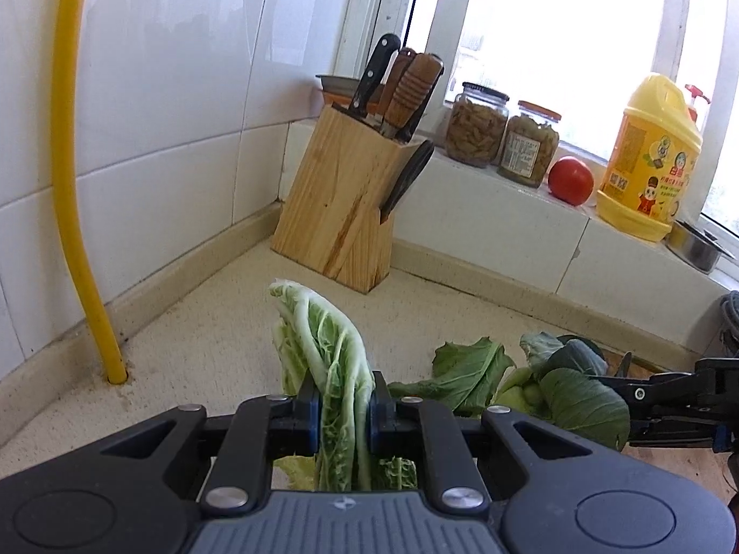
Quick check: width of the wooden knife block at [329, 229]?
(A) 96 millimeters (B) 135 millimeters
B
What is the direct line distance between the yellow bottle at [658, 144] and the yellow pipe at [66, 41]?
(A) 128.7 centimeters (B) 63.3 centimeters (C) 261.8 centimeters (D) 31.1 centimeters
B
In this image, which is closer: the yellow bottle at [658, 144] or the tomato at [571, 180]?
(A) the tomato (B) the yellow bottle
B
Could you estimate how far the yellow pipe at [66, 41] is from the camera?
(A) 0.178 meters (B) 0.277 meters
A
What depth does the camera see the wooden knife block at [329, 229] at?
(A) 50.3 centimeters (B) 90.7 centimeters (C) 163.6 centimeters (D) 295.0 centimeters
A
